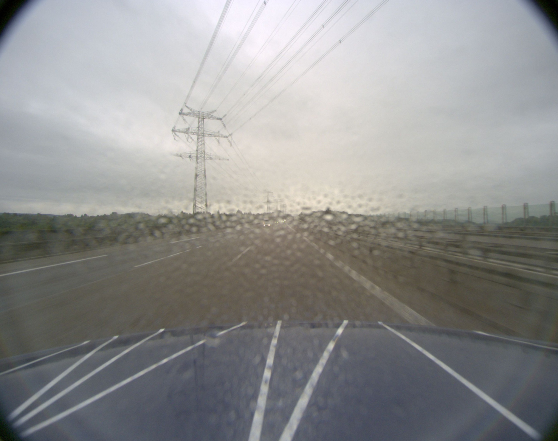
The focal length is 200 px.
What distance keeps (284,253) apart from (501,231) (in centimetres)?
2652

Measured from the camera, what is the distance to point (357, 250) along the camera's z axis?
9.84 meters

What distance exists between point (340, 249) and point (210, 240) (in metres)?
13.3

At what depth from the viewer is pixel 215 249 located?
40.3 feet

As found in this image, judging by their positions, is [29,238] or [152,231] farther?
[152,231]

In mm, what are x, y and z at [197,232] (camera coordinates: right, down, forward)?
(-13595, 1660, 32248)

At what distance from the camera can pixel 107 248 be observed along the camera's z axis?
14854mm

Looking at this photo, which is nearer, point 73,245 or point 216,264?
point 216,264

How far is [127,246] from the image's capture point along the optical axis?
50.8 ft

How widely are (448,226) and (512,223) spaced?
806 cm

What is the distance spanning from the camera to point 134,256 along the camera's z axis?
10.8 meters

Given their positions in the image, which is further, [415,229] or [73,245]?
[415,229]

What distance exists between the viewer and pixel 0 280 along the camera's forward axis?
653 cm

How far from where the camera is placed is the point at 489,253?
18.2 ft

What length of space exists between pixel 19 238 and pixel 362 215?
6578cm

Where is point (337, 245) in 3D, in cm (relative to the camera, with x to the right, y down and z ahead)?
(355, 140, 1216)

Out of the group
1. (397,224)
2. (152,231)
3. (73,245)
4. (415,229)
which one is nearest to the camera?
(73,245)

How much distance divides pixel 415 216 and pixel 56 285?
4559cm

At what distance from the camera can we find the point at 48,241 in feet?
42.2

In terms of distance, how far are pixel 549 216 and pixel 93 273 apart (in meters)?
34.3

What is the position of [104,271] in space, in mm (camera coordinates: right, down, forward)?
(-6716, 1849, 7480)

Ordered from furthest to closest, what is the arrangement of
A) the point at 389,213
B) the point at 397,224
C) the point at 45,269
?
the point at 389,213, the point at 397,224, the point at 45,269

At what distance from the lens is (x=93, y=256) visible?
11155 mm
